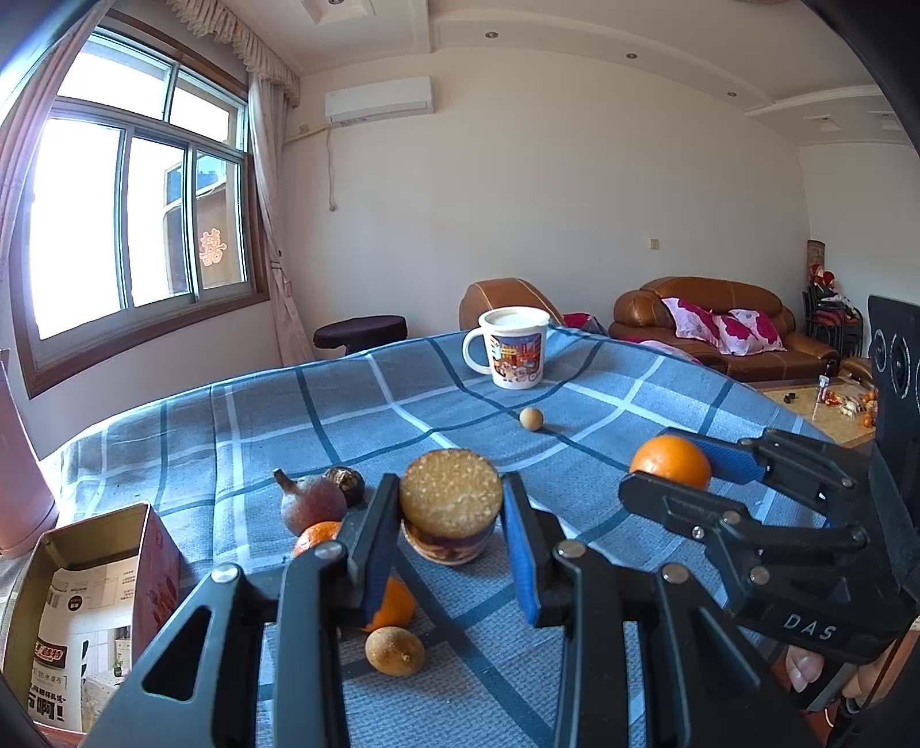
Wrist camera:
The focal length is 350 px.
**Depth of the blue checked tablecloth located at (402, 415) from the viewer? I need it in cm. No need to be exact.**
43 cm

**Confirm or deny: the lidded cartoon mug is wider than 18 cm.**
No

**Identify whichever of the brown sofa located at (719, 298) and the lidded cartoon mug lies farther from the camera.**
The brown sofa

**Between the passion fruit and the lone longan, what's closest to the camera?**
The passion fruit

